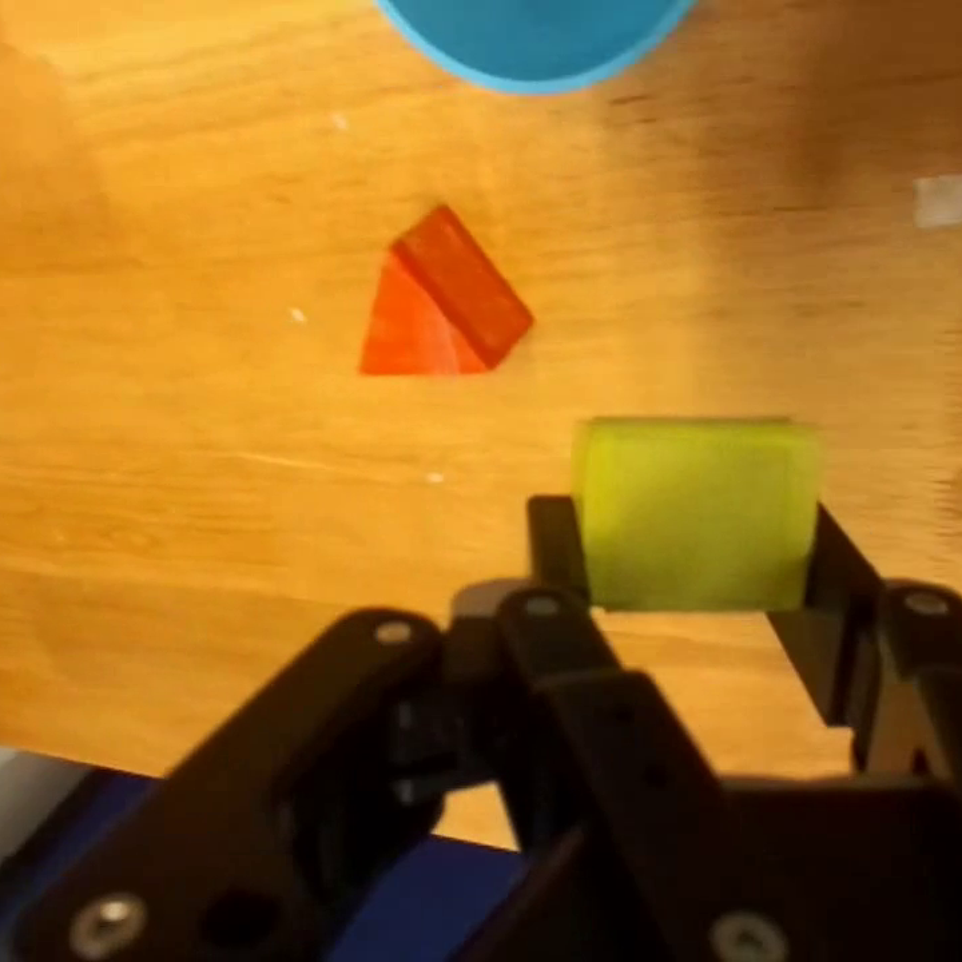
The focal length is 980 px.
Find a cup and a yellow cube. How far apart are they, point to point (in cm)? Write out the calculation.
Cup: at (539, 42), depth ≈ 22.7 cm
Yellow cube: at (696, 513), depth ≈ 14.8 cm
Gap across the image ≈ 10.9 cm
Depth gap = 22.7 − 14.8 = 7.9 cm
Distance = √(gap across the image² + depth gap²) = √(10.9² + 7.9²) = 13.5 cm
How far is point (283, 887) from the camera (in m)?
0.082
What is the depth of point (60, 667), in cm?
56.8
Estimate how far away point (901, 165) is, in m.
0.261
